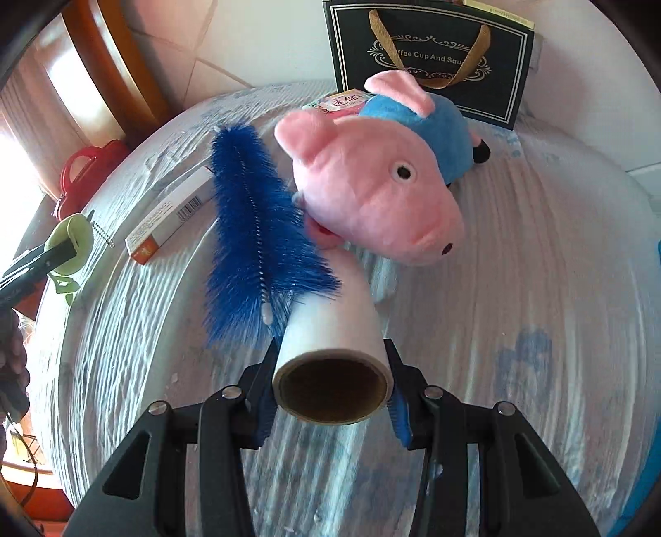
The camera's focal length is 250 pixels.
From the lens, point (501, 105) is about 23.6 cm away.
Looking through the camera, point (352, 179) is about 10.7 cm away.
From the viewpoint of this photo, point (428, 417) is 6.9 cm away.
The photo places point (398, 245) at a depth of 12.0 cm.
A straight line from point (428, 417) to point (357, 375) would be 4.1 cm long.
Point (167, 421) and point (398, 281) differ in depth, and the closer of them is point (167, 421).
